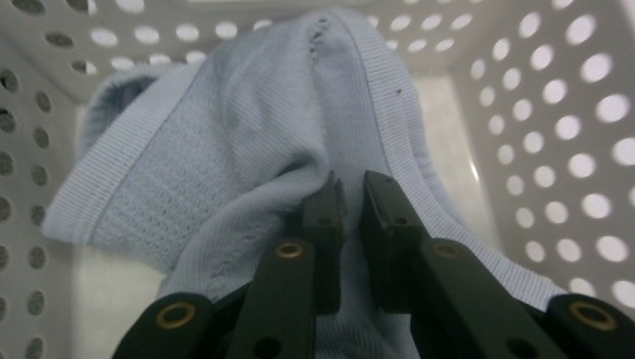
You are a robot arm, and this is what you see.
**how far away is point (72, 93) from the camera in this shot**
14.1 cm.

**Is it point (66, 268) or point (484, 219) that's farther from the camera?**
Point (484, 219).

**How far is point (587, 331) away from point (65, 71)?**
17.9 cm.

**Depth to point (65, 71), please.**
13.0 cm.

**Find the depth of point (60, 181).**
13.0 cm.

